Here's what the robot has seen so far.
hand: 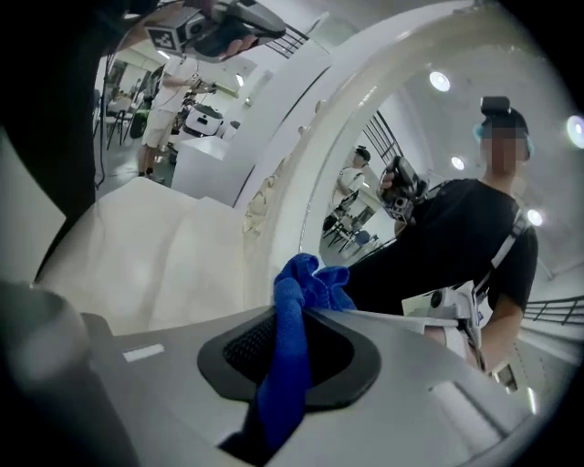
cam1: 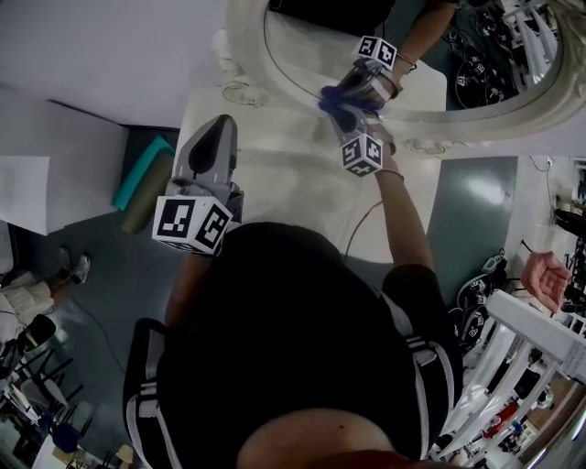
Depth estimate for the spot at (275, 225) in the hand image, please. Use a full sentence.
The depth of the spot at (275, 225) in the hand image is 5.9 inches.

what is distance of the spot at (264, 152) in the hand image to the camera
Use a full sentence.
In camera coordinates, the spot at (264, 152) in the hand image has a depth of 37.4 inches.

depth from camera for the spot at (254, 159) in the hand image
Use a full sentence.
From where the picture was taken, the spot at (254, 159) in the hand image is about 38.3 inches away.

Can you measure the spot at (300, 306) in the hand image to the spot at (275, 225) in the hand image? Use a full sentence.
The distance of the spot at (300, 306) in the hand image from the spot at (275, 225) in the hand image is about 3.4 inches.

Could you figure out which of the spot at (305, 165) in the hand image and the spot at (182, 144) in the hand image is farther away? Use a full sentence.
Given the spot at (305, 165) in the hand image and the spot at (182, 144) in the hand image, the farther one from the lens is the spot at (182, 144) in the hand image.

